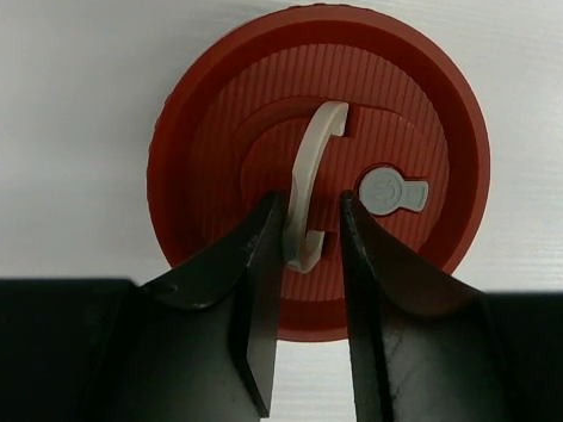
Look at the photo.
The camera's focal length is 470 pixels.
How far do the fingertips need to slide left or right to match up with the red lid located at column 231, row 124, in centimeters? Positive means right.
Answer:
-2.5
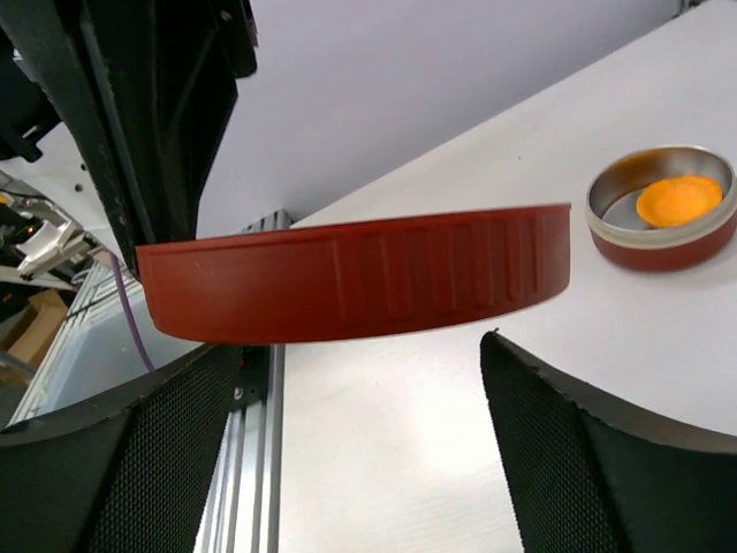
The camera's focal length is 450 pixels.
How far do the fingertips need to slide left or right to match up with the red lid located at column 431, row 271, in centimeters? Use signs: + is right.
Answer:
1.4
